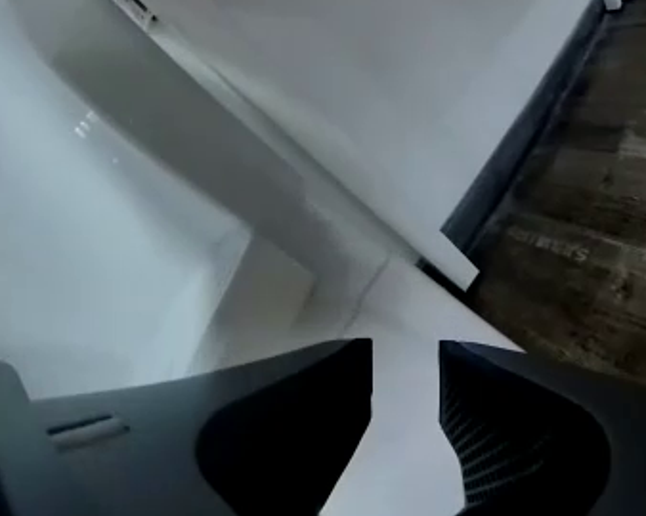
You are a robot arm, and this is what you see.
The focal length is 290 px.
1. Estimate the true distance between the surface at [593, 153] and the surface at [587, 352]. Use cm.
39cm or so.
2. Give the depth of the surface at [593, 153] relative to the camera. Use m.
Looks like 0.38m.
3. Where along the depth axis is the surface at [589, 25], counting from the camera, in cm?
The camera is 42cm from the surface at [589, 25].
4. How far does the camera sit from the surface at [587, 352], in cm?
30cm from the camera.
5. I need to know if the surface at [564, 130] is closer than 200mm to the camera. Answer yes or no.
No.
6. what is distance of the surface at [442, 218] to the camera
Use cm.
52cm or so.
